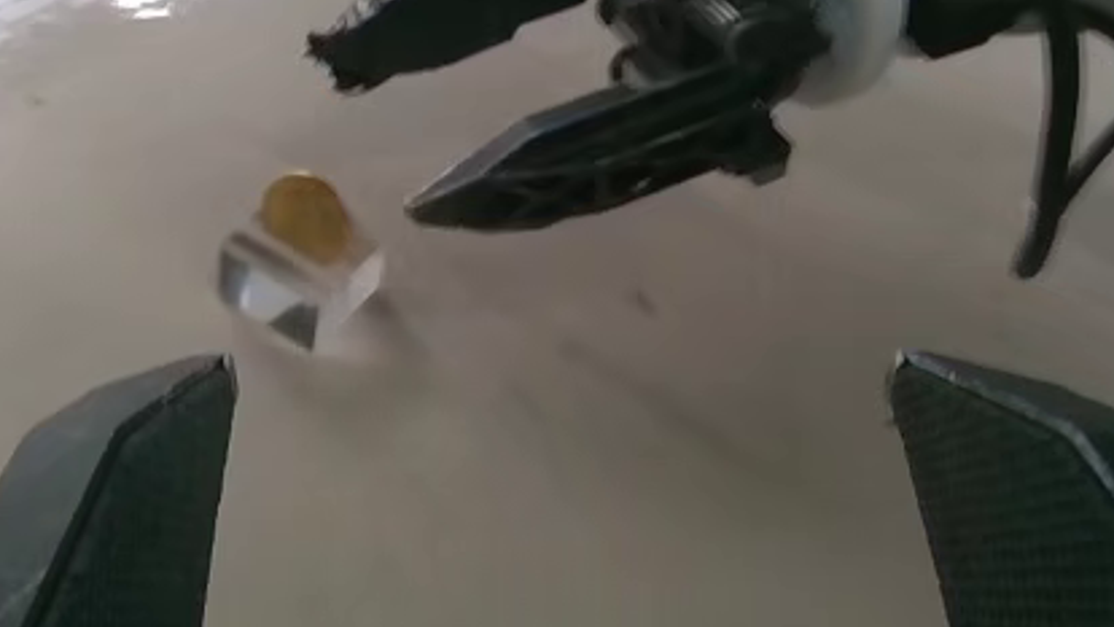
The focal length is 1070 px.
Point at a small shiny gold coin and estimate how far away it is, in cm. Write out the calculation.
Position in the image: (308, 216)
Endpoints: (267, 188), (351, 241)
Apparent span = √((351 - 267)² + (241 - 188)²) = 99 px
True span ≈ 2.4 cm
Depth = focal length · true span / apparent span = 1070 · 2.4 / 99 = 25.9 cm
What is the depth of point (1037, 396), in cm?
8.2
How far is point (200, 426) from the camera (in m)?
0.09
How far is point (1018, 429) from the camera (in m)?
0.08
